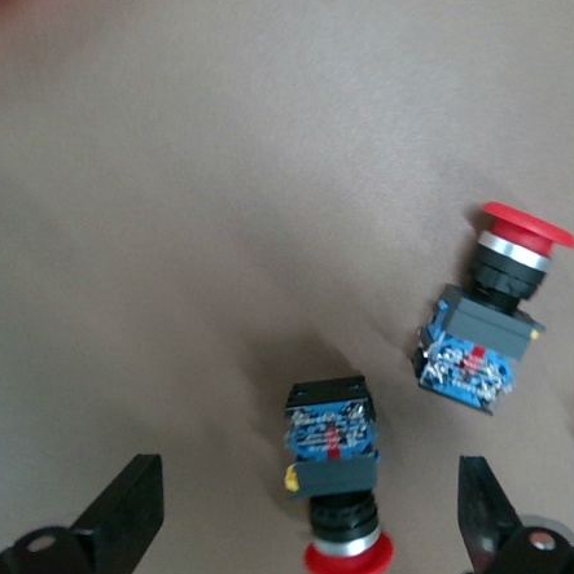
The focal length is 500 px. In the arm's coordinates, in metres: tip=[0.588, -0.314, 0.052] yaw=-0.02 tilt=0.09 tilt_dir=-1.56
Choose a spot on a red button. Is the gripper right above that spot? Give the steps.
Red button: pixel (337, 480)
Spot straight below the gripper: (317, 419)
Gap right in the image ≈ 0.007 m
Gap up in the image ≈ -0.025 m
Image right, in the arm's axes = (cos(yaw), sin(yaw)) = (cos(-0.02), sin(-0.02)) = (1.000, -0.020)
Image up, in the arm's axes = (-sin(yaw), cos(yaw)) = (0.020, 1.000)
Move = gap right * image right + gap up * image up = 0.007 * (1.000, -0.020) + (-0.025) * (0.020, 1.000) = (0.007, -0.025) m
Goal = tip + move = (0.588, -0.314) + (0.007, -0.025) = (0.595, -0.339) m
Distance to move = sqrt(0.007^2 + (-0.025)^2) = 0.026 m
Lined up (within 0.02 m)? 0.026 >= 0.02, so no
